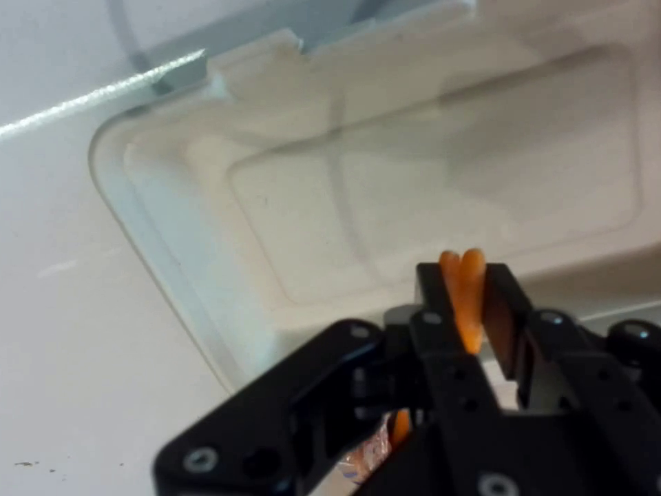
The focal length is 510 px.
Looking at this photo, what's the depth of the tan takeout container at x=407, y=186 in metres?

about 0.210m

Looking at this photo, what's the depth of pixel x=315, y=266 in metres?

about 0.236m

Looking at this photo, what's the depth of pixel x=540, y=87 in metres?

about 0.184m

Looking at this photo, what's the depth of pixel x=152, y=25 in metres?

about 0.187m

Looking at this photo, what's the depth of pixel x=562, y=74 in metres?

about 0.180m

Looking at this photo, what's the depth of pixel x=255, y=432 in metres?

about 0.089m

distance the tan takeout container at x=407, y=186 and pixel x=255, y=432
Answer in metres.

about 0.142m

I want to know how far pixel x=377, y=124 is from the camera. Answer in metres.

about 0.197m

